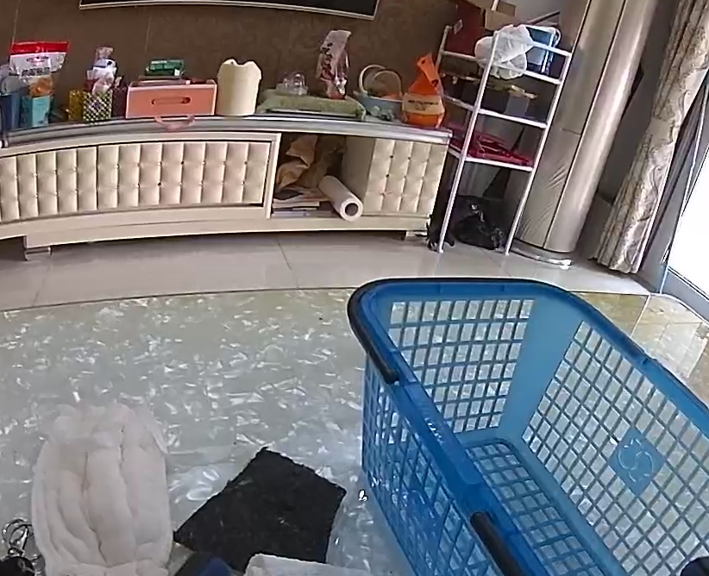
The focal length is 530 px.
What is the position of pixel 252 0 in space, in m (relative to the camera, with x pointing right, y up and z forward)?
(-0.378, 0.982, 1.582)

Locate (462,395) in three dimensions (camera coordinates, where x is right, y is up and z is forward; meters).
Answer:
(0.077, -0.076, 0.363)

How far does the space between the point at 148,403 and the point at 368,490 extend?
0.610 feet

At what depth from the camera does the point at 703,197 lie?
182.0cm

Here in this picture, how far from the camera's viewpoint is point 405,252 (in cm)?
181.9

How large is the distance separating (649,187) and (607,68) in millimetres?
520

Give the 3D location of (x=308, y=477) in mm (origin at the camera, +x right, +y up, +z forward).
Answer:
(-32, -121, 328)

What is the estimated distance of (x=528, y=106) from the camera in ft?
5.645

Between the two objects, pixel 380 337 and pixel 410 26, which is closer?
pixel 380 337

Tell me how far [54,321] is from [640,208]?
6.711 feet

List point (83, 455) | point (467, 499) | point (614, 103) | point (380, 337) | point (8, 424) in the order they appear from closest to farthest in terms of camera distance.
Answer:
point (467, 499)
point (380, 337)
point (83, 455)
point (8, 424)
point (614, 103)

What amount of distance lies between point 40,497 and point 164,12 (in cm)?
172.2

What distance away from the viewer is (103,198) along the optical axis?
1473 mm

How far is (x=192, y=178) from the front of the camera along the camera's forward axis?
5.078 feet

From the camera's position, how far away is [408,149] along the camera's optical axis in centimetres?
173.7

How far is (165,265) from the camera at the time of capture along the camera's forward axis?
1.508 meters

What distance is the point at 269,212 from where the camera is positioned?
5.568 feet

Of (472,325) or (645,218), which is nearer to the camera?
(472,325)

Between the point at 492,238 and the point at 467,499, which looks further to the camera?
the point at 492,238

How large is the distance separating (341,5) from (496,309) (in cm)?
168.1

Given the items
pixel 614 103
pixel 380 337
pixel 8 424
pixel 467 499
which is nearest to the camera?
pixel 467 499

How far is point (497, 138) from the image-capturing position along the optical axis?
1.865 meters

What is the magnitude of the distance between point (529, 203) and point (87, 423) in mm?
1886
